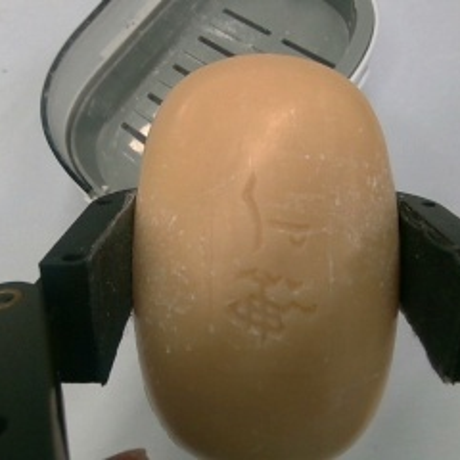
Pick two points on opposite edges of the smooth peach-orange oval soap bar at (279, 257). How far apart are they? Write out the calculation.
Physical size: about 5.5 cm
Endpoints: (135, 257), (397, 257)
Size in the image = 397 - 135 = 262 px
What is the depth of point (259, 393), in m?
0.077
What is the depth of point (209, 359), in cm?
7.7
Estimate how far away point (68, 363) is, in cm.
7.6
